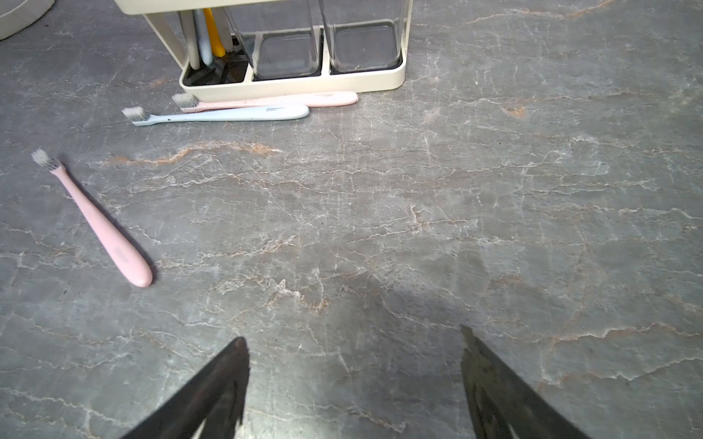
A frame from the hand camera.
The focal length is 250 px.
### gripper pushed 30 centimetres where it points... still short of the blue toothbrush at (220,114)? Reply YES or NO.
NO

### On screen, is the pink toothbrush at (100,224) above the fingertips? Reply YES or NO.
YES

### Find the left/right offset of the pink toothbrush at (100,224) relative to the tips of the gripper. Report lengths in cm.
left by 21.2 centimetres

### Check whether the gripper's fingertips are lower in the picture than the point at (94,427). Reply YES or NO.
NO

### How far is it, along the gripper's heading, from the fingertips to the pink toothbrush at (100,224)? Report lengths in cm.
approx. 11.4 centimetres

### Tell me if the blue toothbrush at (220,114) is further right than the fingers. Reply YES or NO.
NO

